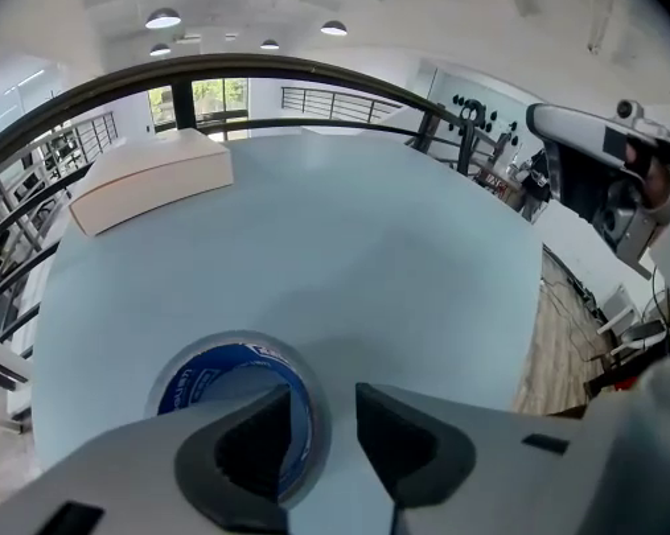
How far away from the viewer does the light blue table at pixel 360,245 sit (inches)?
9.4
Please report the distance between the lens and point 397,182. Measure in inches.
16.9
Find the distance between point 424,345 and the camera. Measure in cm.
16.0
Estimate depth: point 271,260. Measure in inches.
7.6
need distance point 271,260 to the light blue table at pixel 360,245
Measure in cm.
10.6
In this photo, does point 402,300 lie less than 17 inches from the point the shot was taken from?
yes
